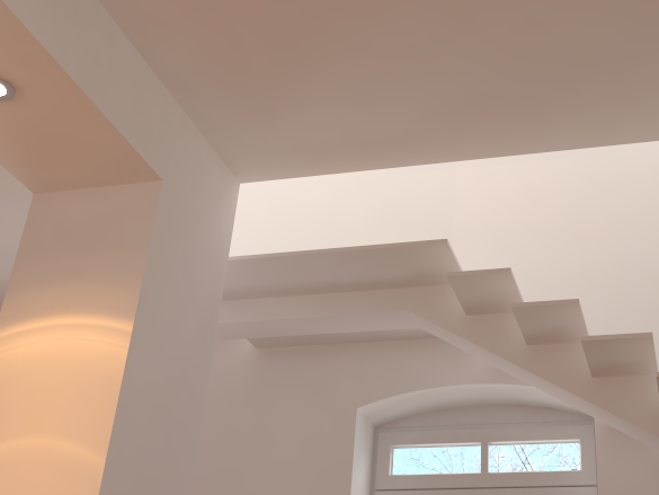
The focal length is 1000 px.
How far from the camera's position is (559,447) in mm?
7288

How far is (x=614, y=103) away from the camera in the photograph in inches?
165

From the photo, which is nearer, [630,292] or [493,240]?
[630,292]

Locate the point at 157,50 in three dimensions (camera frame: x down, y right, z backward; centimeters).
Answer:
(-82, -71, -417)

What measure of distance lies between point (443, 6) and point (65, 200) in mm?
1863

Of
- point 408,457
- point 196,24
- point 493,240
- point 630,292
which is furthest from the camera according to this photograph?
point 408,457

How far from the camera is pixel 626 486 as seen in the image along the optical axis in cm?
497

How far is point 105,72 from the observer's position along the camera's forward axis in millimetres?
3937

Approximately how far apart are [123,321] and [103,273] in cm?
26

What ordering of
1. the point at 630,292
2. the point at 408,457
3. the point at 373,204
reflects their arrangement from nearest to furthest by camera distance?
the point at 630,292
the point at 373,204
the point at 408,457

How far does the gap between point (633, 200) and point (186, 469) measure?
2953mm

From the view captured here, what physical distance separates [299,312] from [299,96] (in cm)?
135

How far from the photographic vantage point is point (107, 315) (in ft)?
13.4

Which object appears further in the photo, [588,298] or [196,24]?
[588,298]

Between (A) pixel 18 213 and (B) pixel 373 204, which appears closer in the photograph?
(A) pixel 18 213

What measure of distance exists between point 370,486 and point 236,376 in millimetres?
1008

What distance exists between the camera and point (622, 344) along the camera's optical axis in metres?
4.22

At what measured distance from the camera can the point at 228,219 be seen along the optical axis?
4.92 meters

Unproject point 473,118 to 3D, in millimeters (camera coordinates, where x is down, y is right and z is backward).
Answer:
(-572, 642, -4397)

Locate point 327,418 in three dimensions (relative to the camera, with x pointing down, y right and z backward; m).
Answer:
(0.95, -0.01, -5.68)

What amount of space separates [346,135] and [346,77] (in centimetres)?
45

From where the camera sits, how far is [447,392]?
18.4ft

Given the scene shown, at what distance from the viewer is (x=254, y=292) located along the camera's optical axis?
5.33m
